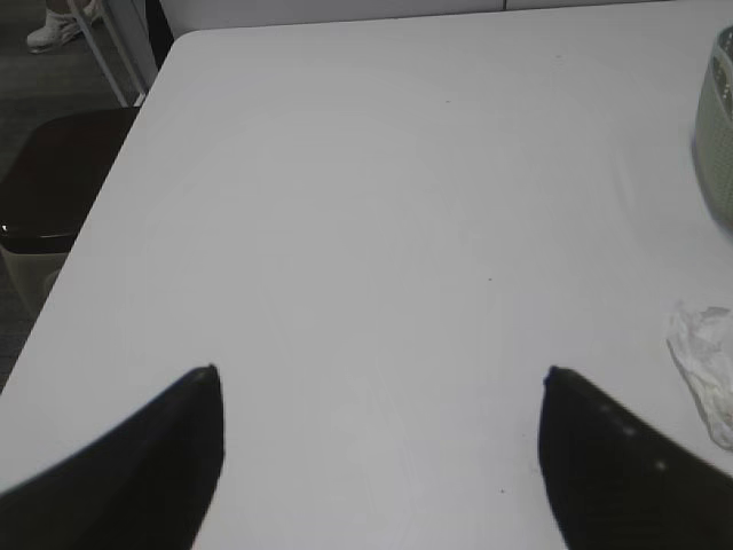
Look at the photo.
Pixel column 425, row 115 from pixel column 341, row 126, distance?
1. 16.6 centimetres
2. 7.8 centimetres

2

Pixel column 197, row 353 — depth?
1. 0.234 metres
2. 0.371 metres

2

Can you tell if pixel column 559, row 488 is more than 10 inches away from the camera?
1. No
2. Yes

1

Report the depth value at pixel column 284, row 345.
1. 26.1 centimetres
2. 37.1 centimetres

2

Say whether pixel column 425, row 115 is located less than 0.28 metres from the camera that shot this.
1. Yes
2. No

2

